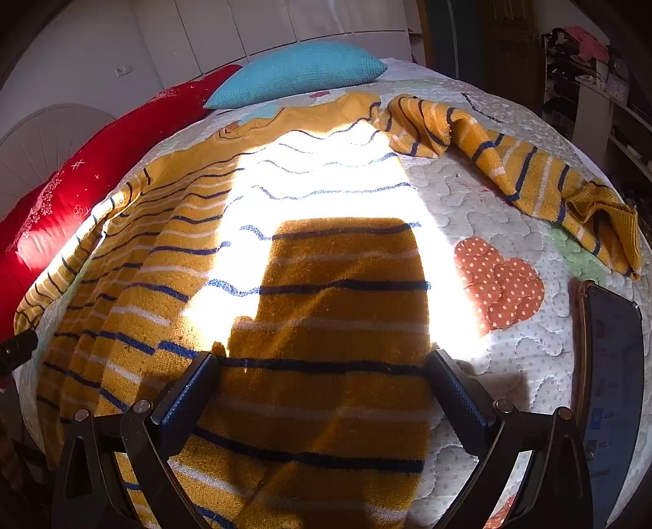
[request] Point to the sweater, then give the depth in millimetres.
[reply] [326, 309], 118 millimeters
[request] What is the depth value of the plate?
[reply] I can't answer that: there isn't a plate in the photo.
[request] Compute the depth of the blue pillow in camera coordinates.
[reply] About 413 millimeters
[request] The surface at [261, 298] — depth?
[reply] About 130 millimeters
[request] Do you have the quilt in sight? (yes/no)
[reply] Yes
